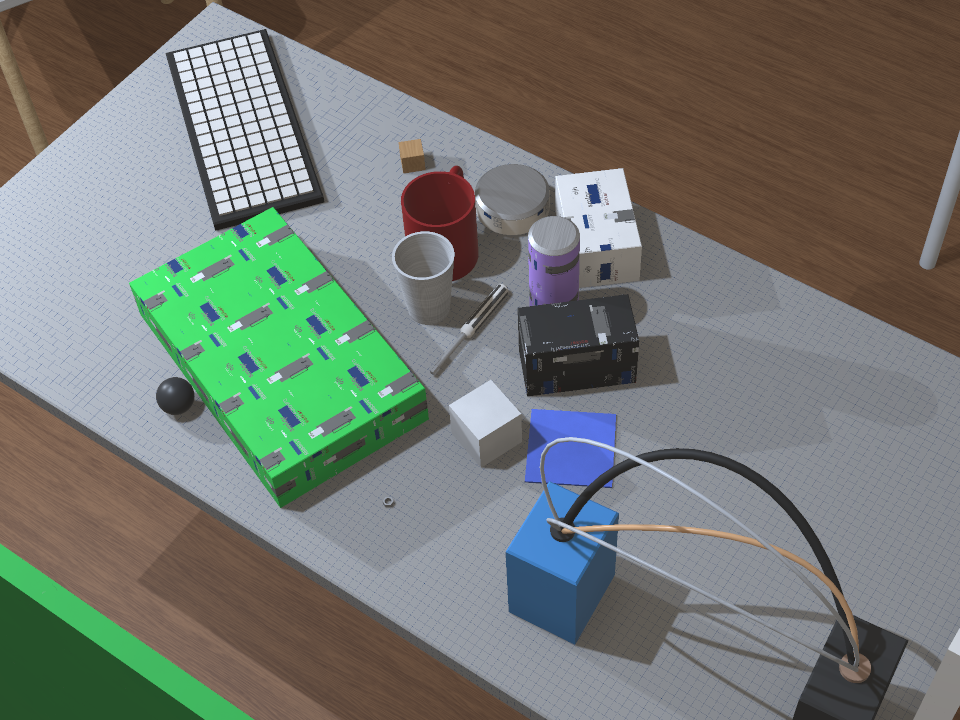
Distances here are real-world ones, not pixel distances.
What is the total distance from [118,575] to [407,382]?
3.392ft

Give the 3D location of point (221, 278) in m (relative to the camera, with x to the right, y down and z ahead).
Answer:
(-0.278, -0.088, 1.632)

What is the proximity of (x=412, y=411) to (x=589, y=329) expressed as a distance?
19.9 centimetres

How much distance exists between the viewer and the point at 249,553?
2.406 metres

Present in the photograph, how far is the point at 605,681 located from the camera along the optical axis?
140.8cm

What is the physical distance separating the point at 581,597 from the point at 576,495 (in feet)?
0.301

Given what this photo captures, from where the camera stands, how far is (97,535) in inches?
95.92

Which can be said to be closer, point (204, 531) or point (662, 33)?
point (204, 531)

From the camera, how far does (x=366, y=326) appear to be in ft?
5.204

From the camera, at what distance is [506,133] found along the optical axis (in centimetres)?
291.8

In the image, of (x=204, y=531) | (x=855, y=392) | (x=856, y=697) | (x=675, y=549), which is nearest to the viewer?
(x=856, y=697)

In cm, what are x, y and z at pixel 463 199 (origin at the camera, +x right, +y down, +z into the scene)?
(-1.8, -17.7, 167.8)

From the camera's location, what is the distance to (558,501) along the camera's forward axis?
54.30 inches

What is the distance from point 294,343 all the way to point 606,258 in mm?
348

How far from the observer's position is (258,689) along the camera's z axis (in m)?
2.271

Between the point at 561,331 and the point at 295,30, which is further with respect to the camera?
the point at 295,30

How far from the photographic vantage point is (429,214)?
5.611ft
